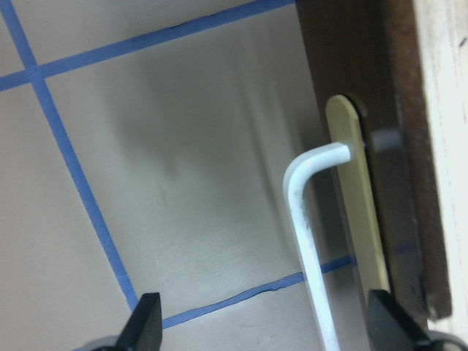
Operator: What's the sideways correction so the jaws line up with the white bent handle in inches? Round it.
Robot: right 1 inch
